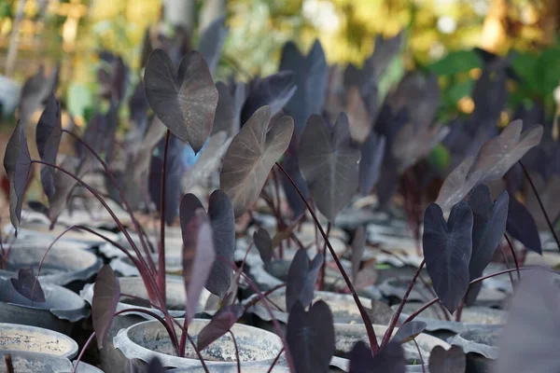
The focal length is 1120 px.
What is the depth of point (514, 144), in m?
1.768
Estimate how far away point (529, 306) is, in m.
1.212
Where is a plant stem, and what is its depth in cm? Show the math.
Pixel: (340, 267)
Opposite edges: (276, 162), (377, 351)
Span in pixels = √((377 − 276)² + (351 − 162)²) = 214 px
Real span ≈ 31.8 cm
Depth = focal length × real span ÷ span in pixels = 1120 × 31.8 ÷ 214 = 166.4 cm
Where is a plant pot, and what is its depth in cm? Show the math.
Pixel: (214, 354)
Opposite edges: (113, 341), (281, 349)
Span in pixels = √((281 − 113)² + (349 − 341)²) = 168 px
Real span ≈ 27.4 cm
Depth = focal length × real span ÷ span in pixels = 1120 × 27.4 ÷ 168 = 182.7 cm
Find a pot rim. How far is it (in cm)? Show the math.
Pixel: (182, 361)
Opposite edges: (113, 344), (281, 348)
Span in pixels = √((281 − 113)² + (348 − 344)²) = 168 px
Real span ≈ 25.1 cm
Depth = focal length × real span ÷ span in pixels = 1120 × 25.1 ÷ 168 = 167.3 cm
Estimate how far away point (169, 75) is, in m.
1.668
